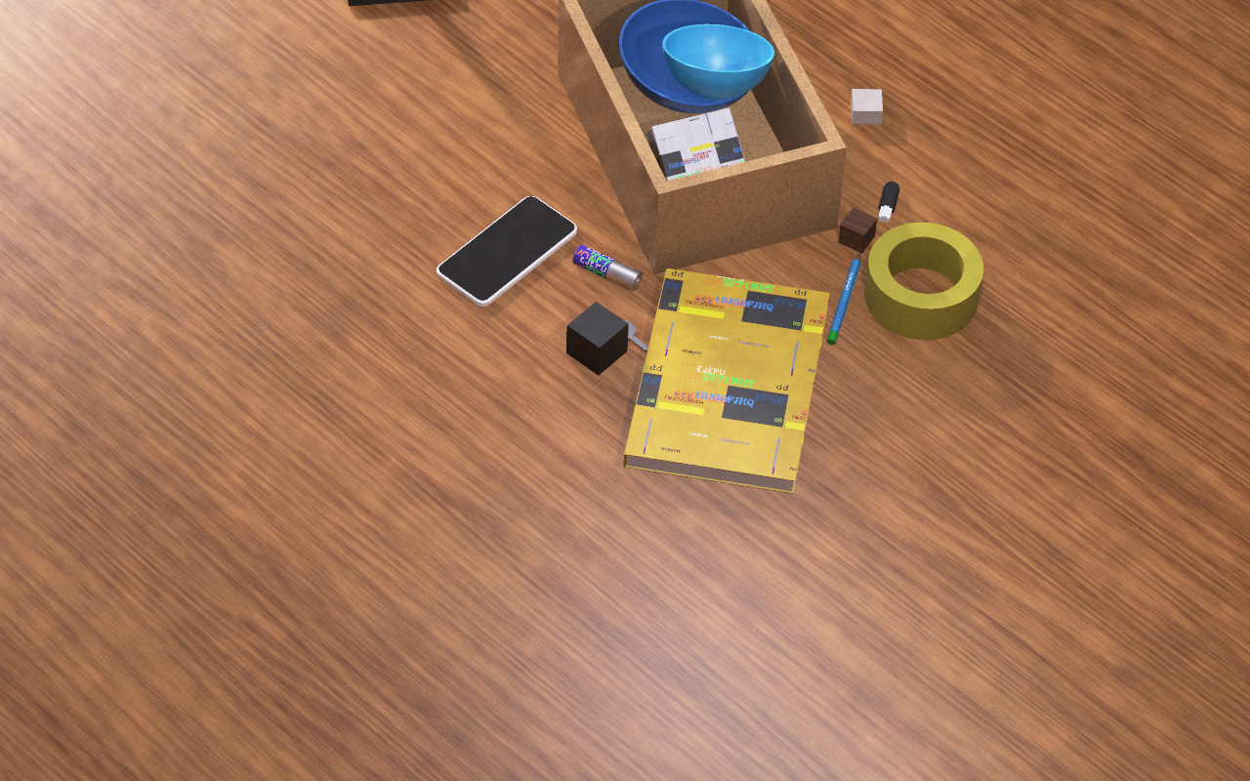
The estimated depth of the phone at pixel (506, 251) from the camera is 11.0 ft.
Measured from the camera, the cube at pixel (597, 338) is 10.6 ft away.
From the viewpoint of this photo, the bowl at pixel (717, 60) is 11.2 ft away.
